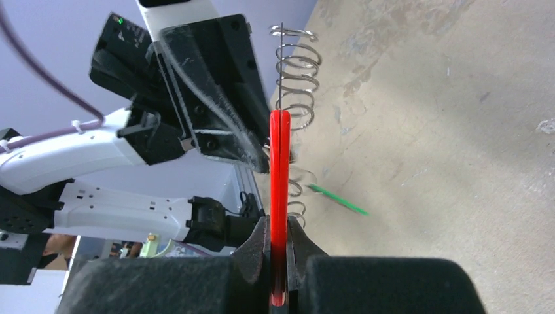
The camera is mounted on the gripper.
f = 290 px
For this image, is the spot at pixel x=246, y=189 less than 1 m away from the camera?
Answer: yes
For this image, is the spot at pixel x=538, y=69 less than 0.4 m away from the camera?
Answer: yes
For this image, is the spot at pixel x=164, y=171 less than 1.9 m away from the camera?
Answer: yes
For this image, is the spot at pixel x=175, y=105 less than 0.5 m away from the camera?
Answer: yes
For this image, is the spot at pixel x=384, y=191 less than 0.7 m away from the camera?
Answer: yes
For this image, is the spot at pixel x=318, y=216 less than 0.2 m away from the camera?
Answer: no
